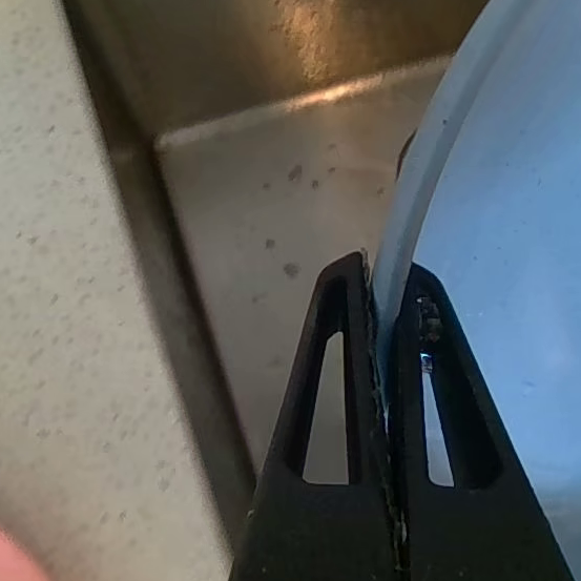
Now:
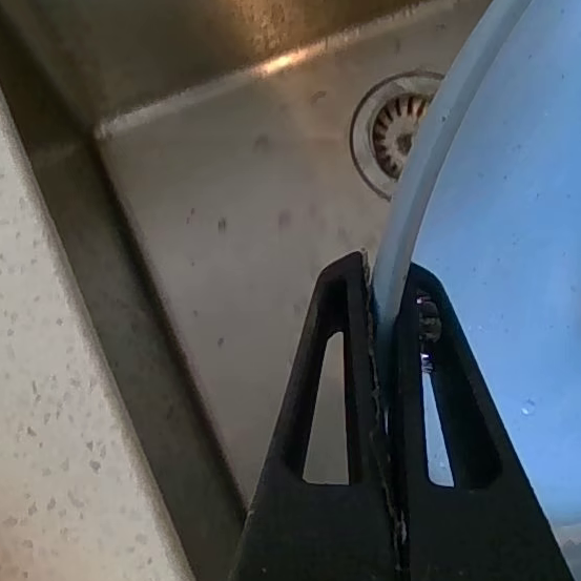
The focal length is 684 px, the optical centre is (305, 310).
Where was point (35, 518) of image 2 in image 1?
[106, 523]
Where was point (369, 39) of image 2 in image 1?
[425, 77]
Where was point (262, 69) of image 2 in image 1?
[319, 98]
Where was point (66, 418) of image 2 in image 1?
[141, 437]
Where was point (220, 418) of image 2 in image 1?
[252, 430]
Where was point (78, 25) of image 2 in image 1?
[157, 48]
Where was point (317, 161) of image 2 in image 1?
[365, 191]
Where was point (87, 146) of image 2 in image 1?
[149, 158]
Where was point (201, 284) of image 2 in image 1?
[245, 299]
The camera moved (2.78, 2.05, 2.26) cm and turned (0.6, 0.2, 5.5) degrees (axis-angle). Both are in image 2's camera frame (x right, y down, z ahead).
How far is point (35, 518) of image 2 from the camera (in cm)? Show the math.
In image 1: (106, 523)
Lens distortion: small
Without the rotation = (106, 523) rotated by (-0.6, -0.2, -5.5) degrees = (124, 549)
Shift in x = 124 - 35 = 89 px
Pixels from centre = 124 - 305 = -181 px
Depth = (focal length * move right - pixels from centre * move ahead) / shift = (684 * 2.78 - (-181) * 2.26) / 89 = (1901.52 - (-409.06)) / 89 = 2310.58 / 89 = 26.0 cm
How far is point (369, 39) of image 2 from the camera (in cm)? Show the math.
In image 1: (425, 77)
Lens distortion: small
Without the rotation = (425, 77) rotated by (-0.6, -0.2, -5.5) degrees = (400, 75)
Shift in y = 75 - 39 = 36 px
Pixels from centre = 75 - 310 = -235 px
Depth = (focal length * move down - pixels from centre * move ahead) / shift = (684 * 2.05 - (-235) * 2.26) / 36 = (1402.2 - (-531.1)) / 36 = 1933.3 / 36 = 53.7 cm
